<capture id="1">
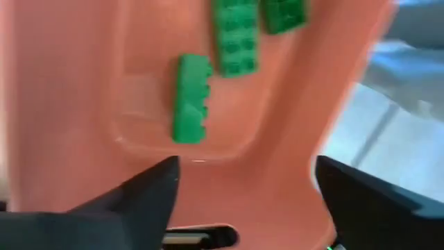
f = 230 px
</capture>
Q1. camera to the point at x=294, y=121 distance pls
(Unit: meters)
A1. 0.198

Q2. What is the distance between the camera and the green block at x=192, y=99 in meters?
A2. 0.199

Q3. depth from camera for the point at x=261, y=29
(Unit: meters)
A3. 0.204

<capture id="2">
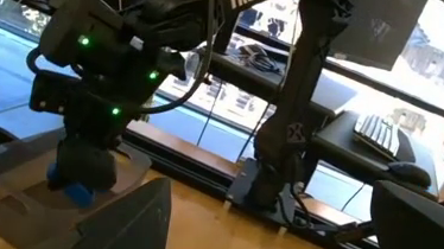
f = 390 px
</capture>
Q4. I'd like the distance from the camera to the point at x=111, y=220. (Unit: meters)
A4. 0.077

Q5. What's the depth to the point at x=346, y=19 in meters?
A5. 0.567

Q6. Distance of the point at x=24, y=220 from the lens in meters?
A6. 0.436

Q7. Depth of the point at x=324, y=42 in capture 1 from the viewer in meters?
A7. 0.185

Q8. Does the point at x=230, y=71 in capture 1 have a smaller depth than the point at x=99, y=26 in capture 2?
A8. yes

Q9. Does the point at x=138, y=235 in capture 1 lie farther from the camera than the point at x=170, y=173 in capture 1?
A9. no

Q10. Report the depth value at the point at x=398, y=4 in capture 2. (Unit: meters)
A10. 1.102

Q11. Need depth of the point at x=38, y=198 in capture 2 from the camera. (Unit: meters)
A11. 0.543

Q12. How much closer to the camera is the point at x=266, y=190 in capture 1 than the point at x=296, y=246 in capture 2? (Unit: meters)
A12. 0.484

